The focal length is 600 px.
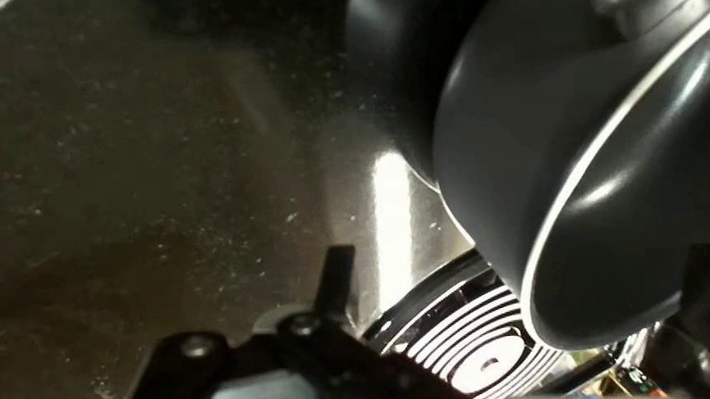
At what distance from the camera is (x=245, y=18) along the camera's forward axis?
0.193m

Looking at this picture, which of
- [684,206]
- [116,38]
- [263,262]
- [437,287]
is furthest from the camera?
[437,287]

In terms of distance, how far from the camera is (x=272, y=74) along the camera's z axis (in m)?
0.209

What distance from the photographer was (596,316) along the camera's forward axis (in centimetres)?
26.9

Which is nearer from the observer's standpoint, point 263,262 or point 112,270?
point 112,270

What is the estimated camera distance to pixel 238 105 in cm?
21.1

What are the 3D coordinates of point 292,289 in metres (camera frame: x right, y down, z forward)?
(-0.029, 0.043, 0.287)

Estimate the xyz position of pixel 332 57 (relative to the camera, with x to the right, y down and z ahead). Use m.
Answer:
(-0.007, -0.050, 0.215)

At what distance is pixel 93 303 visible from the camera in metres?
0.240

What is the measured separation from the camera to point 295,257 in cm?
27.3

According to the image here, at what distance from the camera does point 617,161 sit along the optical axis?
0.305 meters

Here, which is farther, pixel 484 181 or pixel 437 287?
pixel 437 287

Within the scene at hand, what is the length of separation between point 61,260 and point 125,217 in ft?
0.087

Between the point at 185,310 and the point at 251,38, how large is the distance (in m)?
0.126

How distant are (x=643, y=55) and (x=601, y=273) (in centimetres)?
16.1

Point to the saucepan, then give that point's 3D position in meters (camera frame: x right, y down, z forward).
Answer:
(508, 112), at (0.049, -0.028, 0.189)

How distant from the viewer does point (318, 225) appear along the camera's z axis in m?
0.266

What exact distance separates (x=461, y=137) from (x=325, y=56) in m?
0.055
